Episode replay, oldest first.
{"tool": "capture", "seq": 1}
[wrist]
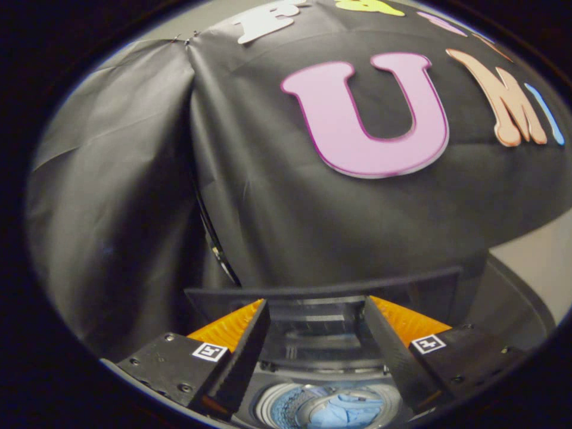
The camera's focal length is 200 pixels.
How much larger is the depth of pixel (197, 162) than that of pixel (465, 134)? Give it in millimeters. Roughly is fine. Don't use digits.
Two hundred fifty-three millimetres.
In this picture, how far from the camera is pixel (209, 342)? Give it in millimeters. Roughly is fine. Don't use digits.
Seventy-eight millimetres.
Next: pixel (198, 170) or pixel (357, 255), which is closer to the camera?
Pixel (357, 255).
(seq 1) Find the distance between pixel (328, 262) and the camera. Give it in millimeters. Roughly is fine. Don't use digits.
Four hundred three millimetres.
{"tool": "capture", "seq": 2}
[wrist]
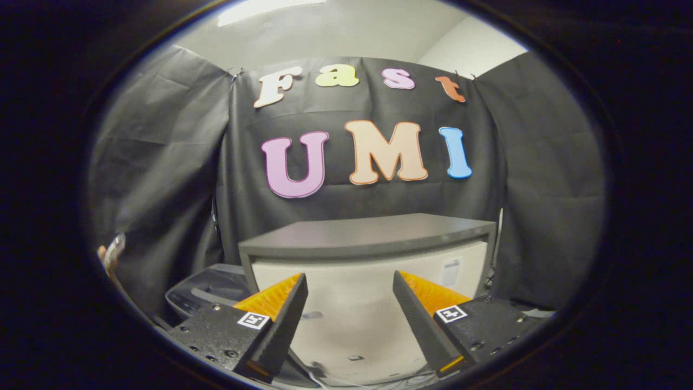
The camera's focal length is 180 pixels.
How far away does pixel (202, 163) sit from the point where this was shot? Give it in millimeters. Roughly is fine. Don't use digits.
Five hundred twenty-four millimetres.
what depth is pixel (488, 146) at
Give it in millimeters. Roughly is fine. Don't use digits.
Six hundred thirty-six millimetres.
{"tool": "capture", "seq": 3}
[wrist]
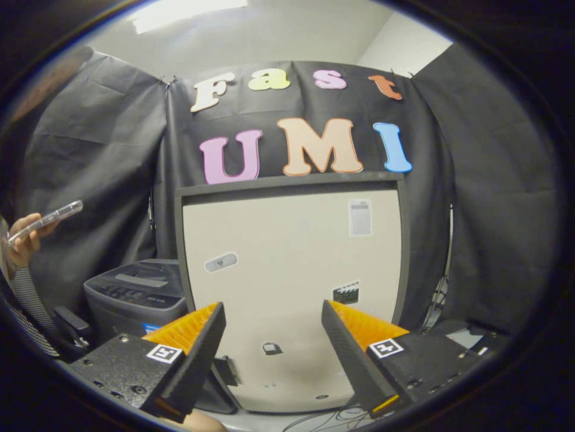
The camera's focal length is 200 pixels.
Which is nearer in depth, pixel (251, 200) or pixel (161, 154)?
Pixel (251, 200).
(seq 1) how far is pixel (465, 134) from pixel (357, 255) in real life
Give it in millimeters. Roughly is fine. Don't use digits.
Three hundred eighty-six millimetres.
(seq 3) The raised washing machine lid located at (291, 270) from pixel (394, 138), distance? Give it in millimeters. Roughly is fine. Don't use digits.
Nine hundred five millimetres.
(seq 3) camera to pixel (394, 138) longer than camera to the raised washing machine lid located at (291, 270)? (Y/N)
Y.
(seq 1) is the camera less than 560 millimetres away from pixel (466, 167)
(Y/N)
Y.
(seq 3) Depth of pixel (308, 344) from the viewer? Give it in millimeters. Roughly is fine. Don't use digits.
Two hundred forty-eight millimetres.
